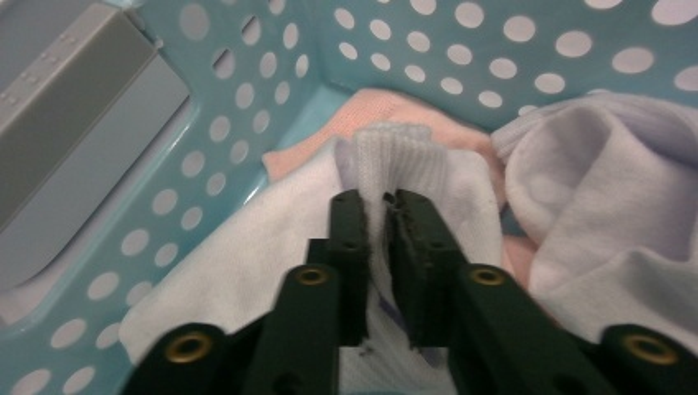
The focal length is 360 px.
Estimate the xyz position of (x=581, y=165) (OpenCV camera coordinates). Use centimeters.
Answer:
(6.5, -0.9, 9.8)

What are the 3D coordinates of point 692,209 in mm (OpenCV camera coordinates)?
(75, 2, 77)

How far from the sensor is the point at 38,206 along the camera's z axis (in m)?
0.082

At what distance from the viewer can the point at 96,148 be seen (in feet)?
0.291

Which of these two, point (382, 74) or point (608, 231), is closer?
point (608, 231)

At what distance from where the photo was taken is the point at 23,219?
0.081 metres

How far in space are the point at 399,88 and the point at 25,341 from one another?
145 mm

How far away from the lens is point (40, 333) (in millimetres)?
95

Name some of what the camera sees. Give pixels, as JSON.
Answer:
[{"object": "white sock", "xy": [395, 165]}]

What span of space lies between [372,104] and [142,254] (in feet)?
0.328

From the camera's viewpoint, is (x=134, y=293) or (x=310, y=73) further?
(x=310, y=73)

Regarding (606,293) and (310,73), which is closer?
(606,293)

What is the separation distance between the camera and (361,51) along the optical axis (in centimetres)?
14.2

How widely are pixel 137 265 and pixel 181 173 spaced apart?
33 mm

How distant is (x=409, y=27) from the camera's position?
12.0 centimetres

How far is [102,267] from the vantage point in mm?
104

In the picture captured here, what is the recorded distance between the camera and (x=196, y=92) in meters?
0.108

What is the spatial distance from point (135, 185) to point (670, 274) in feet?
0.447
